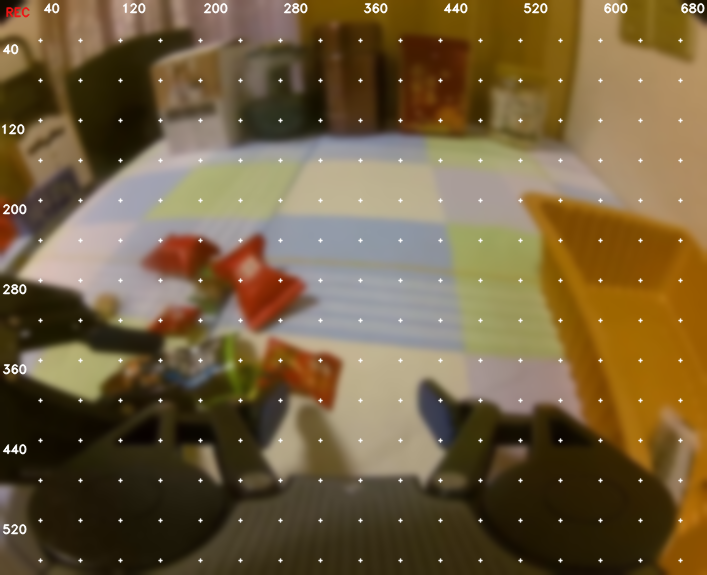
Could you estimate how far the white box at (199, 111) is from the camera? ~16.8 inches
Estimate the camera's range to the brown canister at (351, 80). ~16.3 inches
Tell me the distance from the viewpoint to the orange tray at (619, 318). ~8.0 inches
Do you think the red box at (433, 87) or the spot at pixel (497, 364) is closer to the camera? the spot at pixel (497, 364)
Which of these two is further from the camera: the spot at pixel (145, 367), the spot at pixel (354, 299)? the spot at pixel (354, 299)
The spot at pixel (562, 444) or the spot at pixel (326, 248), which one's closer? the spot at pixel (562, 444)
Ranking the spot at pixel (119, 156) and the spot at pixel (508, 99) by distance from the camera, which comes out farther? the spot at pixel (119, 156)
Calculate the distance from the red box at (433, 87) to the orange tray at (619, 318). ~16.0 inches
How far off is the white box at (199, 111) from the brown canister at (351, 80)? ~9.7 inches
